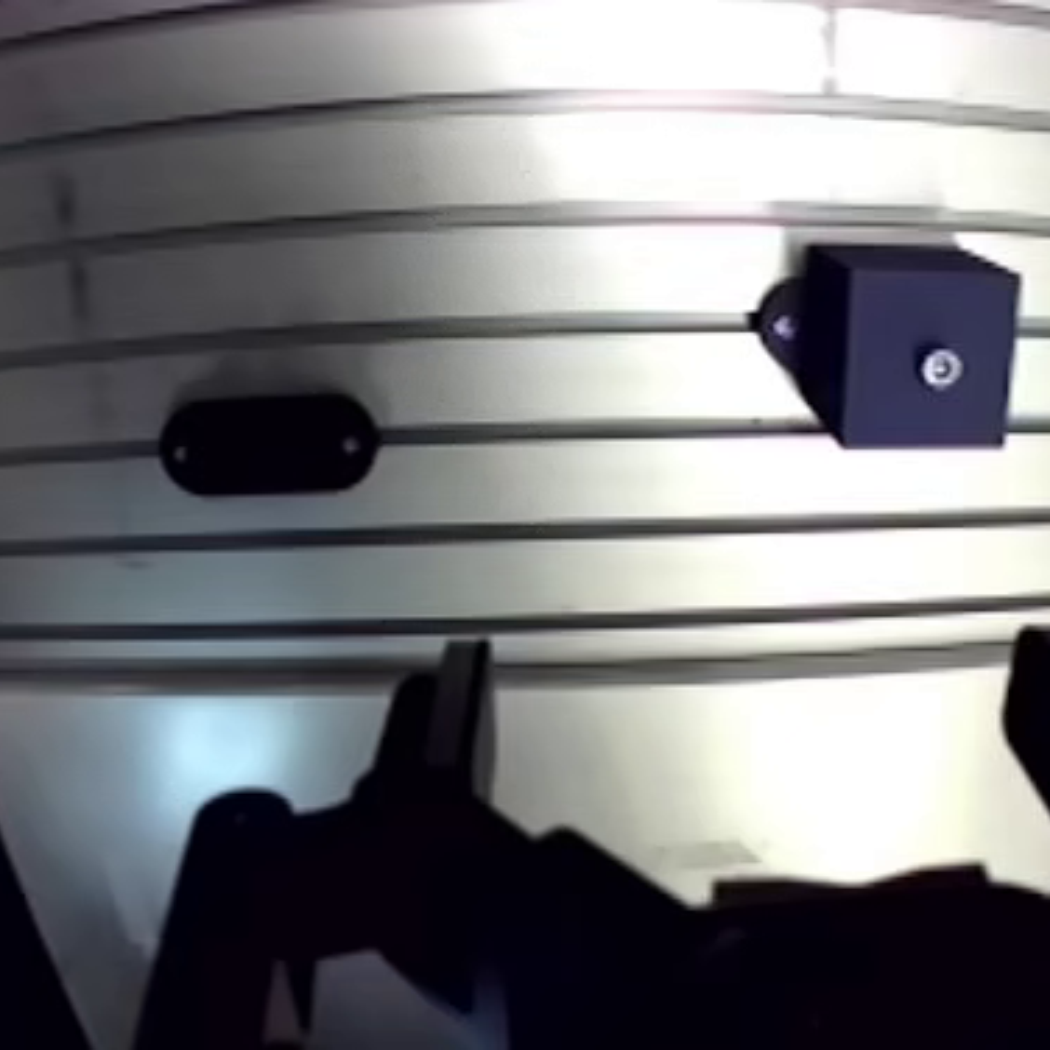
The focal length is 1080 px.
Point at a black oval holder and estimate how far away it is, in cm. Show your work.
Location: (266, 442)
Opposite edges: (268, 396), (272, 491)
Apparent size = sqrt((272 - 268)**2 + (491 - 396)**2) = 95 px
Actual size ~ 4.3 cm
Depth = focal length * actual size / apparent size = 1080 * 4.3 / 95 = 48.9 cm
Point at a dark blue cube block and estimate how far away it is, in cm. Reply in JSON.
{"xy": [914, 339], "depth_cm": 40.6}
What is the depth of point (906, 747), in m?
0.561
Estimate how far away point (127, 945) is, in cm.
60.2
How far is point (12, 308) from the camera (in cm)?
45.5
